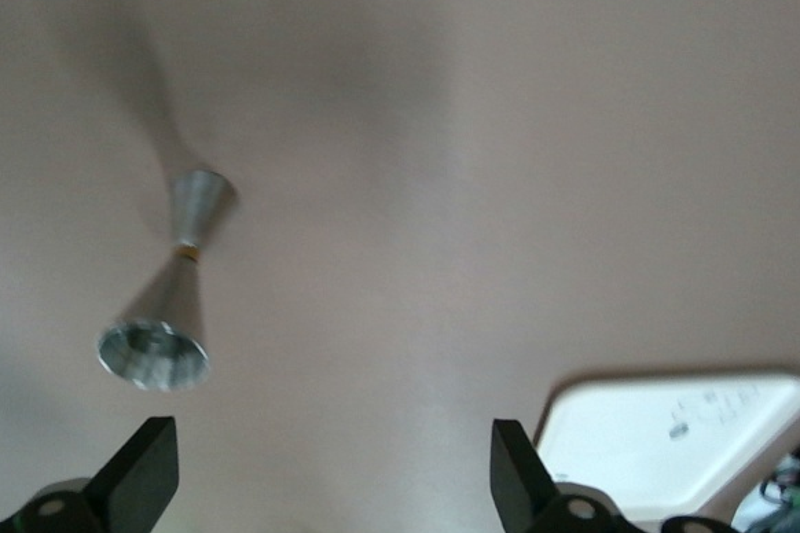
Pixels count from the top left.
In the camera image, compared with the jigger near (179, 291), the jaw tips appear lower.
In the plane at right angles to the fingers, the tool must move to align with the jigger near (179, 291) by 77 mm left and 35 mm up.
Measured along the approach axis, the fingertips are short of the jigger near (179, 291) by 85 mm.
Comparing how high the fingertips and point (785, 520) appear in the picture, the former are higher.
